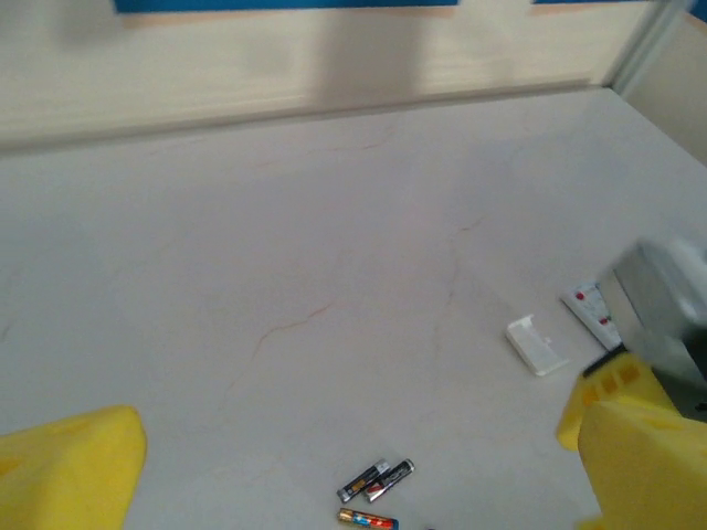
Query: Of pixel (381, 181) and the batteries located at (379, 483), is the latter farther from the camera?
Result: no
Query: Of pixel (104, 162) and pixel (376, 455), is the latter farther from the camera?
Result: no
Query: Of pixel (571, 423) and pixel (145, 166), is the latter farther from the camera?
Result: yes
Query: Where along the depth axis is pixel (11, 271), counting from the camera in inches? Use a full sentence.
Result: From the look of it, pixel (11, 271) is 15.4 inches from the camera.
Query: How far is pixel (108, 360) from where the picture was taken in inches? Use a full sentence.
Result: Seen from the camera, pixel (108, 360) lies at a depth of 13.9 inches.
